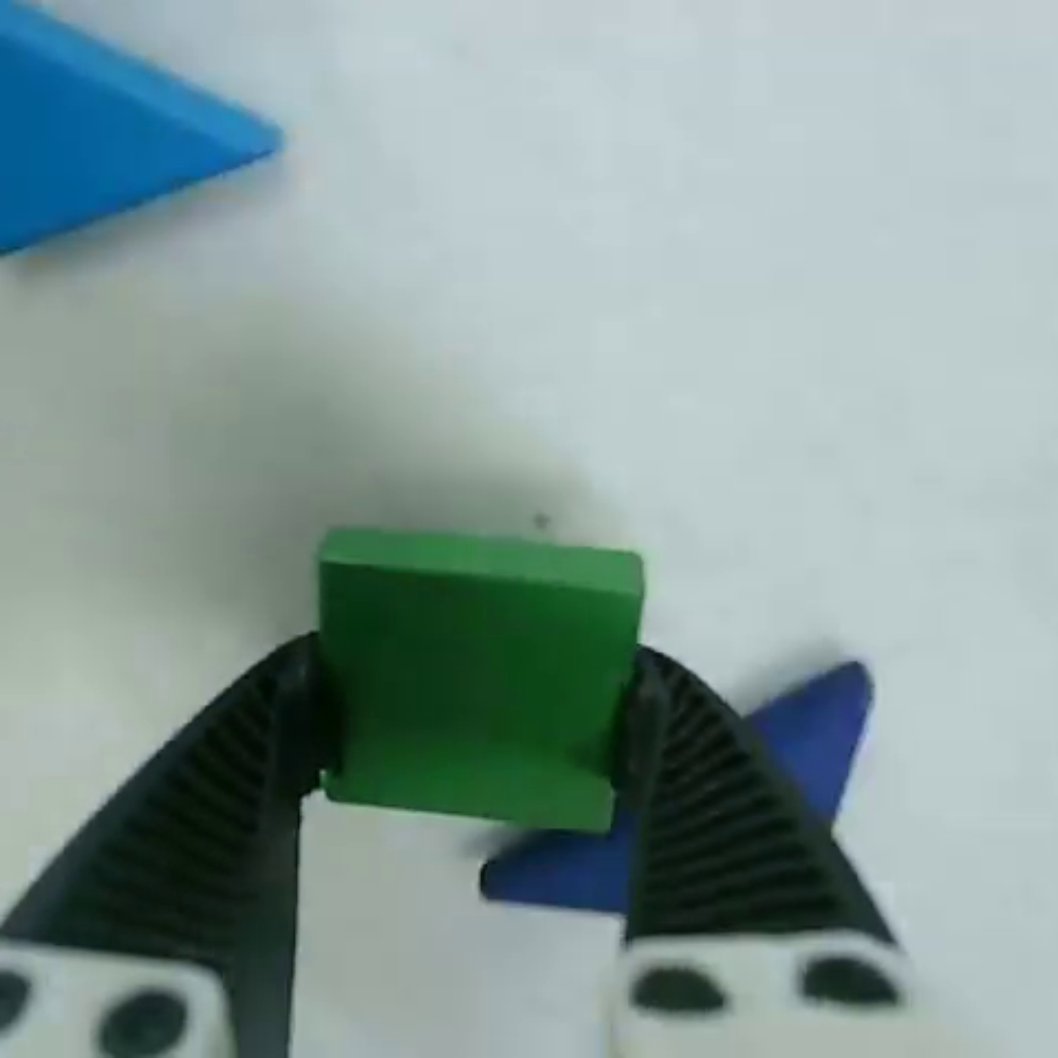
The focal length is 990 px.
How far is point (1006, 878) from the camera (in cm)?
14.7
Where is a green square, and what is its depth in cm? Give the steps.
Position in the image: (479, 640)
Edges: (327, 661), (621, 694)
Size in the image = √((621 - 327)² + (694 - 661)²) = 296 px
Physical size ≈ 3.4 cm
Distance = focal length × physical size / size in the image = 990 × 3.4 / 296 = 11.4 cm
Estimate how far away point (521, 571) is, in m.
0.108
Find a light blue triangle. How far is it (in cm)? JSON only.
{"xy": [36, 113], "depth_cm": 9.7}
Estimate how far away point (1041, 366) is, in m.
0.107
